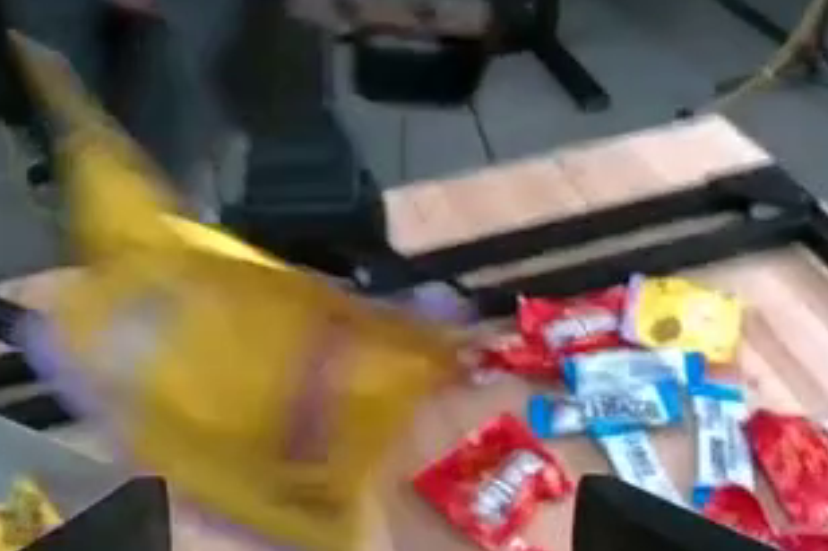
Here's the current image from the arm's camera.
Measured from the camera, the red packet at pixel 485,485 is 533 mm away.
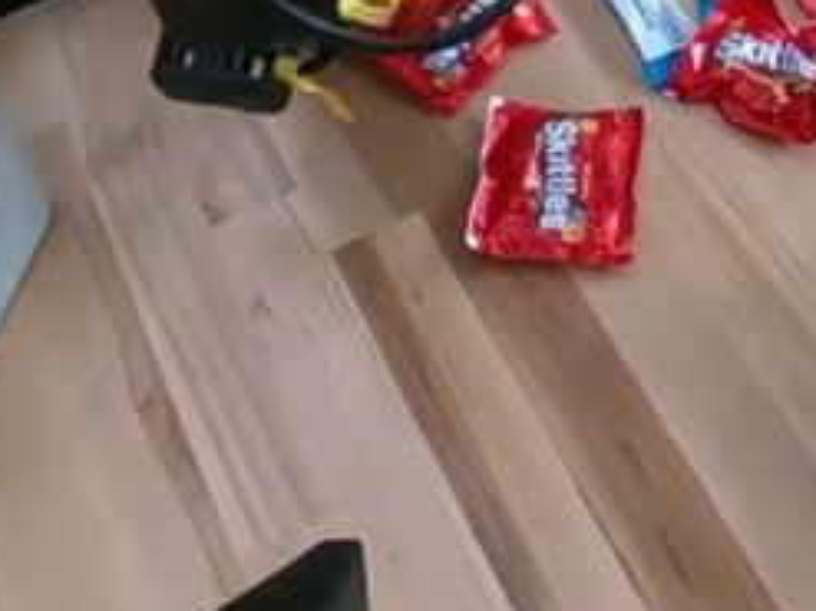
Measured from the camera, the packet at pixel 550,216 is 466 mm away.
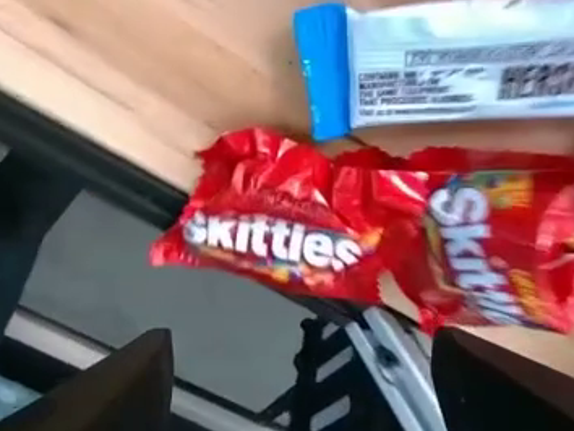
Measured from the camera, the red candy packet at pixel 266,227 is 156 mm away.
